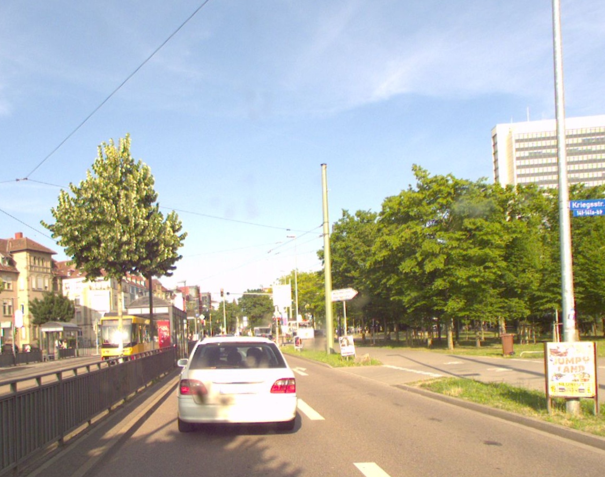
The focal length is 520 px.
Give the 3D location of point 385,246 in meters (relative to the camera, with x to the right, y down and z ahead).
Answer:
(4.60, 0.61, 32.21)

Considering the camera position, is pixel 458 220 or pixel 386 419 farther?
pixel 458 220

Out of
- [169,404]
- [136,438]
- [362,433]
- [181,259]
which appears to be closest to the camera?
[136,438]

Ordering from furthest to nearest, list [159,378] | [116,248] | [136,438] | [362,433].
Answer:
[159,378]
[116,248]
[362,433]
[136,438]

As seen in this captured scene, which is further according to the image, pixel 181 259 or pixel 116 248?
pixel 181 259

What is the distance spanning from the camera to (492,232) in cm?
2802

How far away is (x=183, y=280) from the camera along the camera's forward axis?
30420 millimetres

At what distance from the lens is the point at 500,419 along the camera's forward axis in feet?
28.5

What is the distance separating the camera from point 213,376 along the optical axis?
7.24 m

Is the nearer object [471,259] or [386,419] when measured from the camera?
[386,419]

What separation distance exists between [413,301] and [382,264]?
4.39m

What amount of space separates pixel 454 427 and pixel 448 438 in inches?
35.2

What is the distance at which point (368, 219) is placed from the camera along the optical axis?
138 ft

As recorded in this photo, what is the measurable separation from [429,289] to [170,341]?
15.1 metres

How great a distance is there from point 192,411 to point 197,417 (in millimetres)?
104

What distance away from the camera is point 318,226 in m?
32.8

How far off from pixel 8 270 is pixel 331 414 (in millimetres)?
77742

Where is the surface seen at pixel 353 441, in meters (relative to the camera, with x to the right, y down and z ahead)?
(0.66, 2.70, 6.88)

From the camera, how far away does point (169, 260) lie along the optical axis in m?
13.0

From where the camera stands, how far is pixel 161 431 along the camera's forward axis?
7.42 m

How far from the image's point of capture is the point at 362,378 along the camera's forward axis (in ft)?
55.6

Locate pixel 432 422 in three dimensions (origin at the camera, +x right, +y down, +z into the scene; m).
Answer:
(2.00, 2.89, 8.31)

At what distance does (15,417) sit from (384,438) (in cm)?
477
